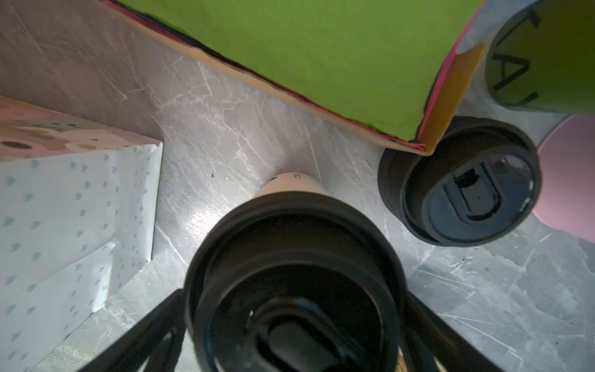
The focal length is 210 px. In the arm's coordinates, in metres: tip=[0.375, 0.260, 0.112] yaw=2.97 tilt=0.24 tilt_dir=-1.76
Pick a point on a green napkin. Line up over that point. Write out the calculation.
Green napkin: at (306, 55)
Where the gripper would land: (292, 214)
Offset right in the image ≈ 0.008 m
Offset up in the image ≈ 0.112 m
Image right, in the arm's axes = (cos(yaw), sin(yaw)) = (cos(2.97), sin(2.97)) = (-0.985, 0.171)
Image up, in the arm's axes = (-sin(yaw), cos(yaw)) = (-0.171, -0.985)
Move = offset right × image right + offset up × image up = 0.008 × (-0.985, 0.171) + 0.112 × (-0.171, -0.985) = (-0.027, -0.109) m
Target = tip + move = (0.375, 0.260) + (-0.027, -0.109) = (0.348, 0.151) m
Length of the move = √((-0.027)² + (-0.109)²) = 0.112 m
Lined up already (within 0.02 m)? 0.112 ≥ 0.02, so no
